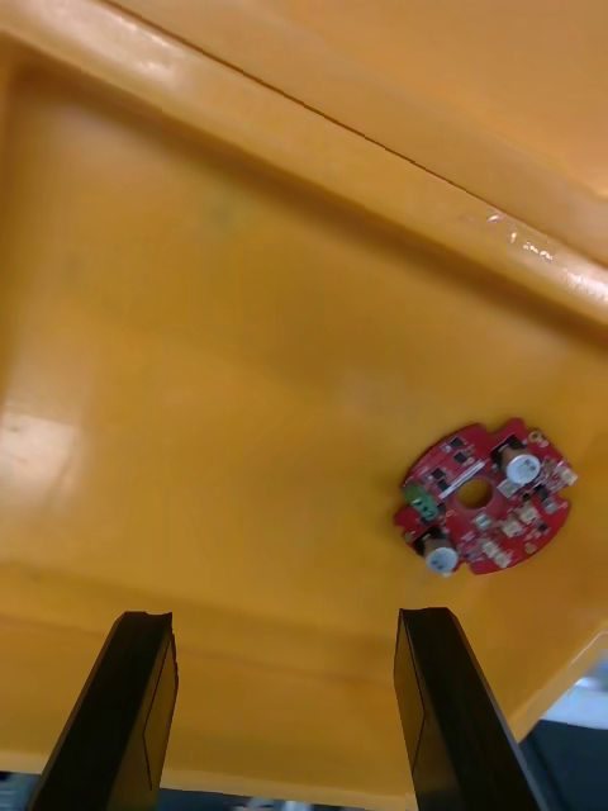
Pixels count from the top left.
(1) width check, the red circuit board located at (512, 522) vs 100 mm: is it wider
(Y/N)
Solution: N
